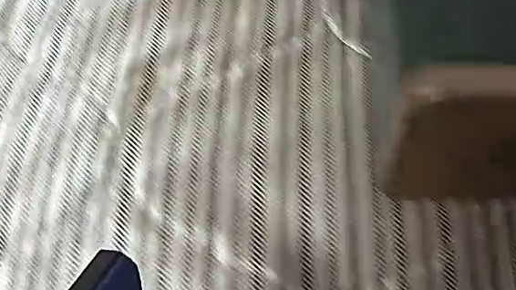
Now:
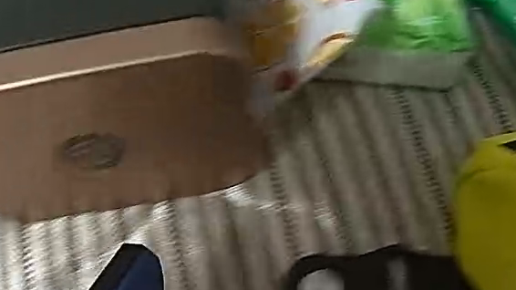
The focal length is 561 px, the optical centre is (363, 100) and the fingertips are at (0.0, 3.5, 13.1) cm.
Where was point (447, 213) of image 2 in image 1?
out of view
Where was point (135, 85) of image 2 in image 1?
out of view
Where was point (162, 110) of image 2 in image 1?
out of view
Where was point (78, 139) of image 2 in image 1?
out of view
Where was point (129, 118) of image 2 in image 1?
out of view
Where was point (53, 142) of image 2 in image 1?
[496, 141]
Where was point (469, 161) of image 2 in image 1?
out of view
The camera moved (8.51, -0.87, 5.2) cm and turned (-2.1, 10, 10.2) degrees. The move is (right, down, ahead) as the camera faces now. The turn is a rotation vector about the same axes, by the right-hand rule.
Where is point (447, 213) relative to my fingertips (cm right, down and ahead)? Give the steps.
Same point in image 1: out of view, so can't triangulate
Depth ≈ 16.9 cm
Right of the camera = (x - centre x) × depth / focal length = (447 - 363) × 16.9 / 561 = 2.5 cm
Down from the camera = (y - centre y) × depth / focal length = (213 - 100) × 16.9 / 561 = 3.4 cm
From the fingertips = (right, down, depth) - fingertips = (2.5, 3.4, 16.9) - (0.0, 3.5, 13.1) = (2.5, -0.1, 3.8) cm
If I closed now, would that point be between the fingertips? no
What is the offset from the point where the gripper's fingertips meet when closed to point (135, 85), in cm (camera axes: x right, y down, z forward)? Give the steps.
Same point in image 1: out of view, so can't triangulate
Depth ≈ 11.2 cm
Right of the camera ≈ -4.8 cm
Down from the camera ≈ -0.3 cm
From the fingertips = (right, down, depth) - fingertips = (-4.8, -0.3, 11.2) - (0.0, 3.5, 13.1) = (-4.8, -3.8, -1.9) cm
If I closed now, would that point be between the fingertips? no
